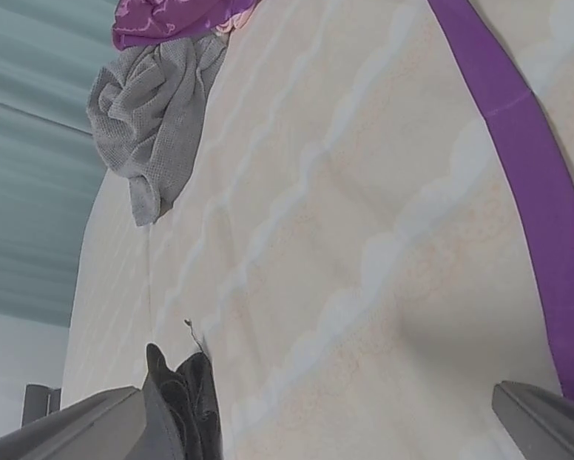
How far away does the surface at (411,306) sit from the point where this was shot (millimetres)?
Approximately 122 mm.

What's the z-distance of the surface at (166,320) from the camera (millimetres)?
Close to 329 mm.

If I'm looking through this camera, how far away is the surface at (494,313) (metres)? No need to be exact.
0.10 m.

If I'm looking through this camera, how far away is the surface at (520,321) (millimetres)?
Its depth is about 90 mm.

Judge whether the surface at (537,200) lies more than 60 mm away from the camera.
Yes

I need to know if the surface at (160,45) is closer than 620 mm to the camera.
Yes

